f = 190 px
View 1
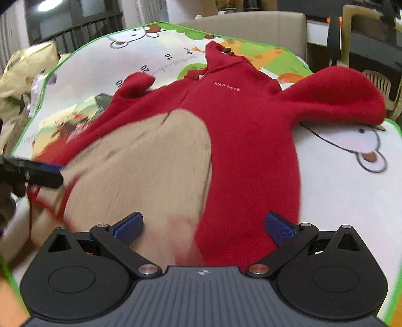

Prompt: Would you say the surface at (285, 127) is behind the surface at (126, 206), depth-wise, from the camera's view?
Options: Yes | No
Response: Yes

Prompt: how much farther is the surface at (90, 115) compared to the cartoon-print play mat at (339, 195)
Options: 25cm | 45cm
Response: 25cm

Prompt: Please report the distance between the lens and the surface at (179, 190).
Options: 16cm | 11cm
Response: 16cm

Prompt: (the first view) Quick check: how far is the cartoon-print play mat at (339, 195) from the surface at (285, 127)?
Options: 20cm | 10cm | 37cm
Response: 10cm

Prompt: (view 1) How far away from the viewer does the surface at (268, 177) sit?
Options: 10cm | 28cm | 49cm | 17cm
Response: 17cm

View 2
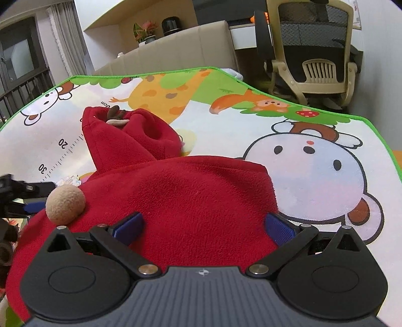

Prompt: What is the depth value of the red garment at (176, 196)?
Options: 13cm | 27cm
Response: 13cm

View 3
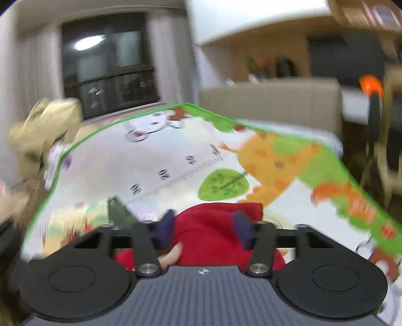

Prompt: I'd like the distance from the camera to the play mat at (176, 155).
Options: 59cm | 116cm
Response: 59cm

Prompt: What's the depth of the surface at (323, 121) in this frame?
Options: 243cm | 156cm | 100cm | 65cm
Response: 100cm

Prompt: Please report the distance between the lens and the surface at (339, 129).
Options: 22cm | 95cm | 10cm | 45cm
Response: 95cm

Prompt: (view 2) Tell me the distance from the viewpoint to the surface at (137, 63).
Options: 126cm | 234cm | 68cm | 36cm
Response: 126cm

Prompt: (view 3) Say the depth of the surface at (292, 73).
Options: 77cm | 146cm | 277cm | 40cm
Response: 146cm

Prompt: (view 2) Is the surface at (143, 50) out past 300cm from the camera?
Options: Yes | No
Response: No

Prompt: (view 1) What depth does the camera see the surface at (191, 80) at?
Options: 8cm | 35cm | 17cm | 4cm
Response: 35cm

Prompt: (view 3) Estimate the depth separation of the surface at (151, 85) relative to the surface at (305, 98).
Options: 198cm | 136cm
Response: 136cm

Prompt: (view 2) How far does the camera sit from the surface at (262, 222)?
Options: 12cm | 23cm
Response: 12cm

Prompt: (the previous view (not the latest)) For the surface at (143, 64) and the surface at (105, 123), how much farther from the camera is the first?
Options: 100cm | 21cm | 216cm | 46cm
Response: 100cm

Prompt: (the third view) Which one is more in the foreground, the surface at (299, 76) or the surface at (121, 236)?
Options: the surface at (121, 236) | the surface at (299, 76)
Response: the surface at (121, 236)

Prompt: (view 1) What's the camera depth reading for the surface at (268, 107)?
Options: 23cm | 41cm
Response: 23cm

